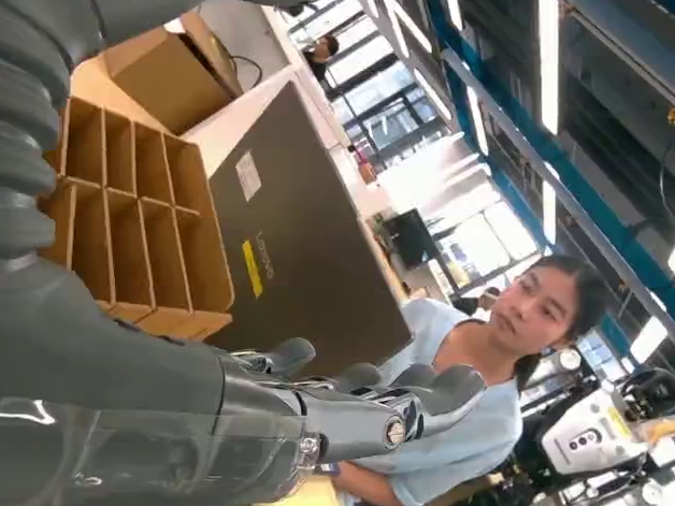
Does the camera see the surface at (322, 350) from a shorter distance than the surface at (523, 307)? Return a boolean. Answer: True
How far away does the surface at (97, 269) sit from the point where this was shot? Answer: I'd estimate 13 inches.
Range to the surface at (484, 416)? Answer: Looks like 34 inches.
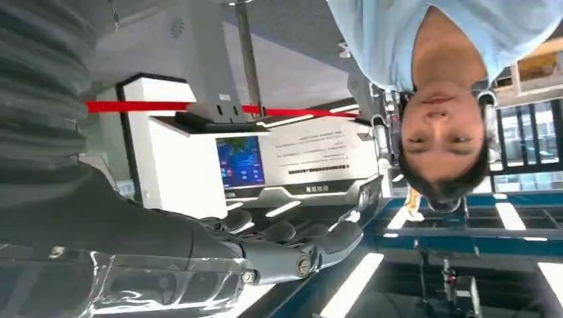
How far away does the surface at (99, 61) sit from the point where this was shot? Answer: I'd estimate 102 inches.
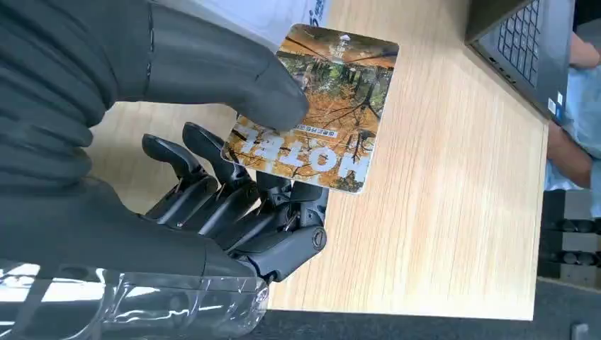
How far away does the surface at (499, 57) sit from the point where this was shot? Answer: I'd estimate 14 inches.
